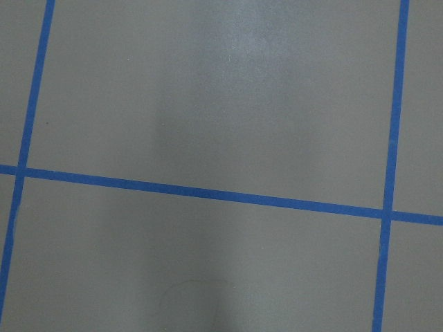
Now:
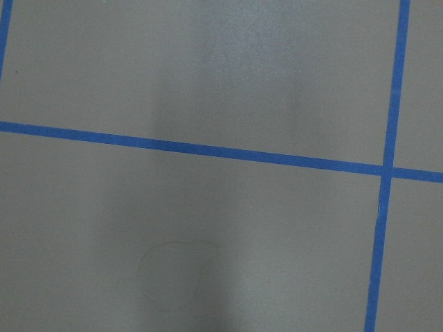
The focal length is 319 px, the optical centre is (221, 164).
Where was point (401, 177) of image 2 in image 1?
[400, 220]
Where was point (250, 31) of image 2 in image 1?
[260, 87]
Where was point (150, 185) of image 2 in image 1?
[169, 227]
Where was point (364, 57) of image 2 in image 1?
[364, 110]
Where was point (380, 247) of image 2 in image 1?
[382, 285]
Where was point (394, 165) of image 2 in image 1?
[394, 209]
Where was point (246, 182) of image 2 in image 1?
[257, 224]
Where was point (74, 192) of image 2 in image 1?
[99, 234]
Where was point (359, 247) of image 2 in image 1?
[362, 286]
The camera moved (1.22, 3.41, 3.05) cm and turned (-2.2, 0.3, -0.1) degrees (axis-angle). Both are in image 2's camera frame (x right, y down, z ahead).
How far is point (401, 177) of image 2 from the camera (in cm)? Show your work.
Match in image 1: (400, 220)
Lens distortion: small
Without the rotation = (400, 220) rotated by (2.2, -0.3, 0.1) degrees = (397, 208)
Disparity in y = 208 - 177 = 31 px
Pixels from centre = 208 - 164 = 44 px
Depth = (focal length * move down - pixels from centre * move ahead) / disparity = (319 * 3.41 - 44 * 3.05) / 31 = (1087.79 - 134.2) / 31 = 953.59 / 31 = 30.8 cm
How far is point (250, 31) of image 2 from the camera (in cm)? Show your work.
Match in image 1: (260, 87)
Lens distortion: small
Without the rotation = (260, 87) rotated by (2.2, -0.3, 0.1) degrees = (259, 74)
Disparity in y = 74 - 31 = 43 px
Pixels from centre = 74 - 164 = -90 px
Depth = (focal length * move down - pixels from centre * move ahead) / disparity = (319 * 3.41 - (-90) * 3.05) / 43 = (1087.79 - (-274.5)) / 43 = 1362.29 / 43 = 31.7 cm
